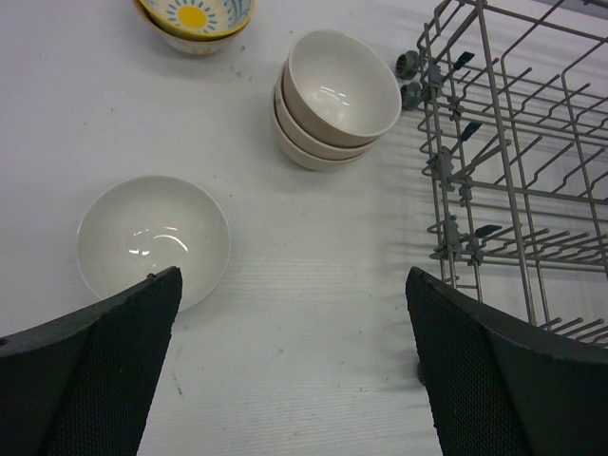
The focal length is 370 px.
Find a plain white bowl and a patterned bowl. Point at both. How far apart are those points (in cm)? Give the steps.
Plain white bowl: at (302, 140), depth ≈ 33.6 cm
Patterned bowl: at (191, 19), depth ≈ 40.2 cm
Gap across the image ≈ 19.4 cm
Depth gap = 40.2 - 33.6 = 6.6 cm
Straight-line distance = √(gap across the image² + depth gap²) = √(19.4² + 6.6²) = 20.5 cm
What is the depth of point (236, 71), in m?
0.427
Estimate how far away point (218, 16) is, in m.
0.412
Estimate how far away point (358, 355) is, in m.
0.377
